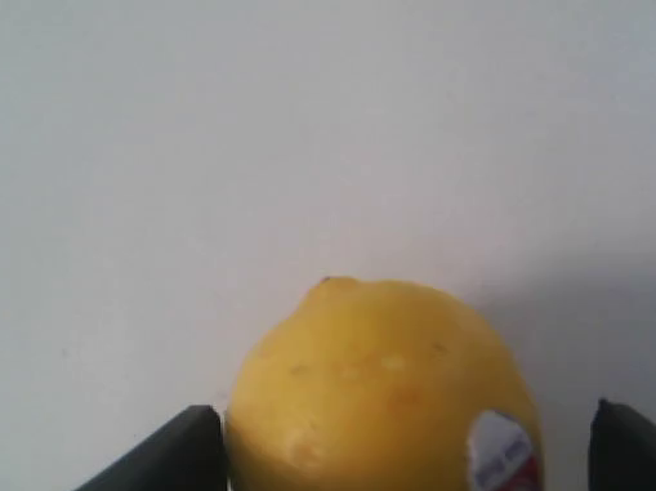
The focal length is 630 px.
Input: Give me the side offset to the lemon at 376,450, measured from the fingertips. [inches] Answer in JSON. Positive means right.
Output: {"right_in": -0.2}
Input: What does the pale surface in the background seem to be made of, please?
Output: It looks smooth and plain, but its material can't be told for sure from the photo.
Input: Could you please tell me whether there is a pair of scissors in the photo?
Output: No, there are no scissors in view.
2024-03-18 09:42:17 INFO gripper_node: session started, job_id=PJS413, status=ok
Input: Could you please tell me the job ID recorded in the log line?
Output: PJS413
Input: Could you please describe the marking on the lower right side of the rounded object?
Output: A white and red sticker
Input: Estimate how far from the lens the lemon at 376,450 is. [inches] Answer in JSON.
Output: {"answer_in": 3.6}
